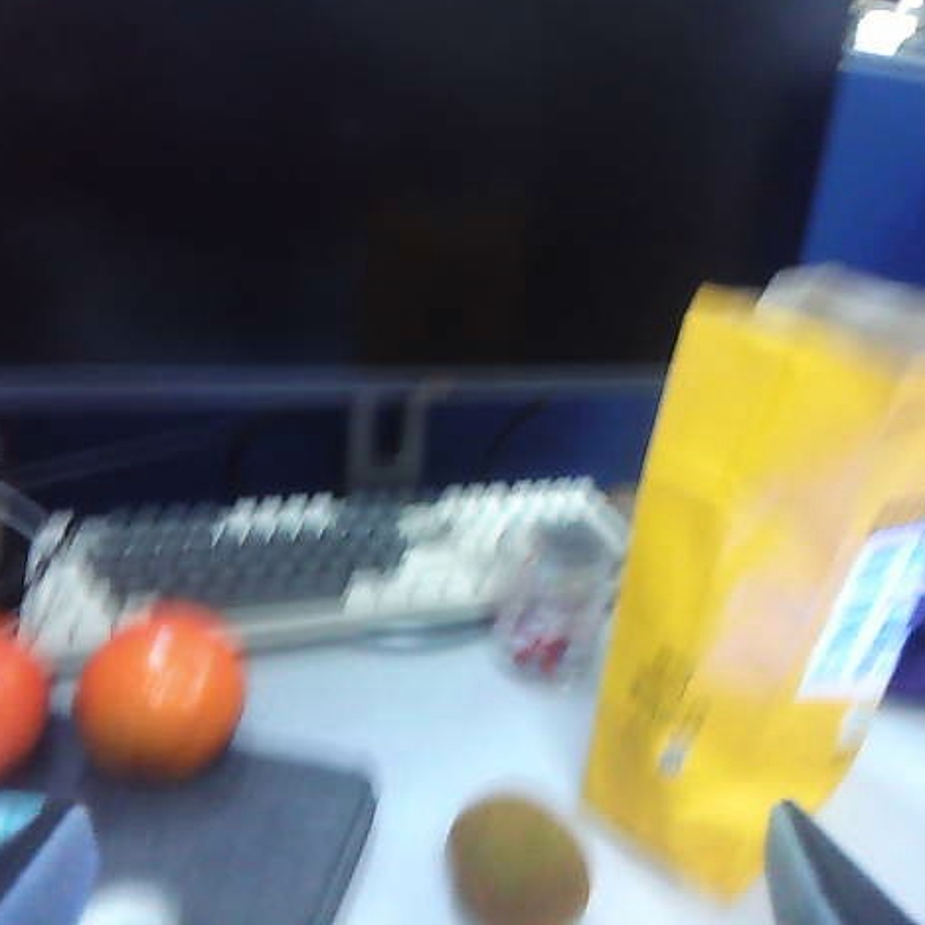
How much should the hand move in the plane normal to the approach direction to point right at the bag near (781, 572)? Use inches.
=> right by 4.8 inches / down by 6.0 inches
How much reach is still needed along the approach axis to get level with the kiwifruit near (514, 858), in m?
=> 0.195 metres
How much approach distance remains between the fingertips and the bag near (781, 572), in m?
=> 0.248 metres
